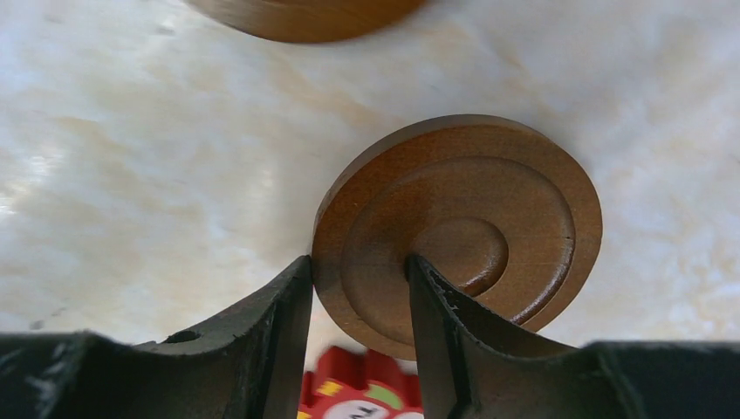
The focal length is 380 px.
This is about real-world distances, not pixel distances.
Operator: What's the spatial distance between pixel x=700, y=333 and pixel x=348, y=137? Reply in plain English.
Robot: They're about 0.204 m apart.
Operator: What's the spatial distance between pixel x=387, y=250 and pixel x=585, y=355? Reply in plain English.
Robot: They're about 0.106 m apart.
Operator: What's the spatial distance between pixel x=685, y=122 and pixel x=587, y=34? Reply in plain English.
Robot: They're about 0.053 m apart.
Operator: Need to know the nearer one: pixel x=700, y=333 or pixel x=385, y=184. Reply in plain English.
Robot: pixel x=385, y=184
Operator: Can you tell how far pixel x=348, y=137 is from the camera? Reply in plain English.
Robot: Close to 0.128 m.
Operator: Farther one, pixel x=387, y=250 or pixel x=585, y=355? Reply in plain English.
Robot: Pixel x=387, y=250 is more distant.
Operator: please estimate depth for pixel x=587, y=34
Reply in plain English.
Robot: The depth is 0.116 m.
